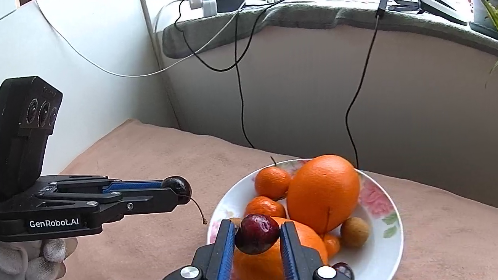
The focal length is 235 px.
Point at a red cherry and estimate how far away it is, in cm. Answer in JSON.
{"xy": [257, 233], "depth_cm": 11.5}
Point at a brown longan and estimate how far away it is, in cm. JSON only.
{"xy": [355, 232], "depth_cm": 18.9}
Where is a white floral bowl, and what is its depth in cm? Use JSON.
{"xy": [386, 244], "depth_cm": 17.6}
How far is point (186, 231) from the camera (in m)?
0.256
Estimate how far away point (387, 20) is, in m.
0.252
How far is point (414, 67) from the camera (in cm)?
27.4
